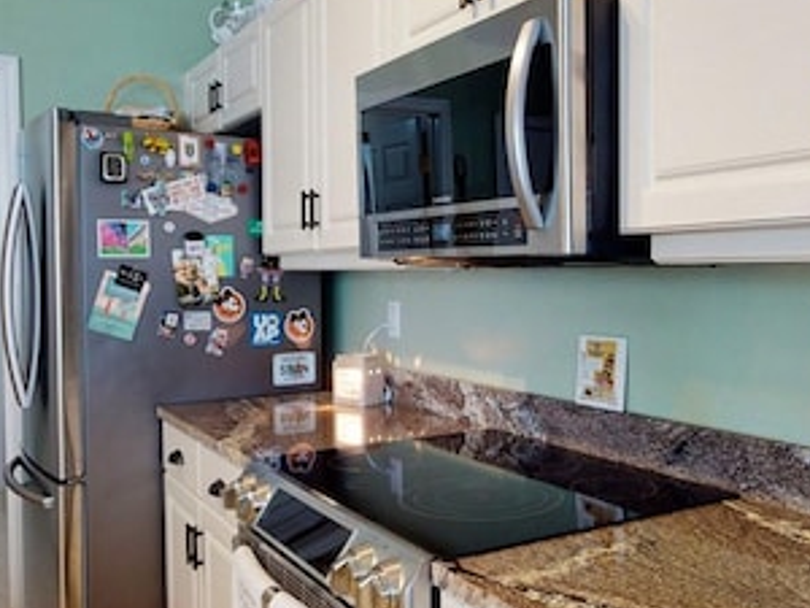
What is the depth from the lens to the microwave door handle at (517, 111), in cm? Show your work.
Opposite edges: (534, 17), (530, 230)
Actual span parallel to the image plane ≈ 31.4 cm
Span in pixels = √((534 − 530)² + (230 − 17)²) = 213 px
Focal length ≈ 840 px
Distance from the camera = focal length × actual span / span in pixels = 840 × 31.4 / 213 = 123.8 cm
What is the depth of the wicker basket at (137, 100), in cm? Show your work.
Opposite edges: (103, 100), (179, 100)
Actual span parallel to the image plane ≈ 28.9 cm
Span in pixels = 179 − 103 = 76 px
Distance from the camera = focal length × actual span / span in pixels = 840 × 28.9 / 76 = 319.4 cm
